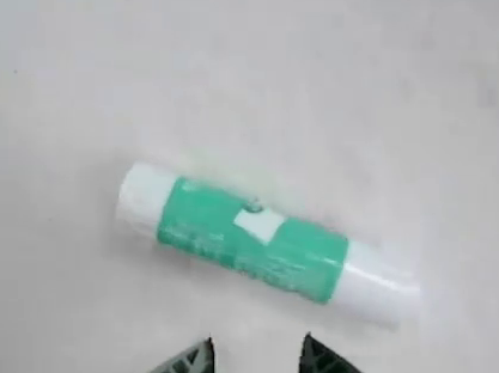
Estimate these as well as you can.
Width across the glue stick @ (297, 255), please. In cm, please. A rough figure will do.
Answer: It measures about 2 centimetres.
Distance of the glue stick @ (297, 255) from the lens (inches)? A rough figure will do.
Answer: Maybe 6 inches.
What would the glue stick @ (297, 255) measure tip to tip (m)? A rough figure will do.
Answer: Estimated 0.09 metres.
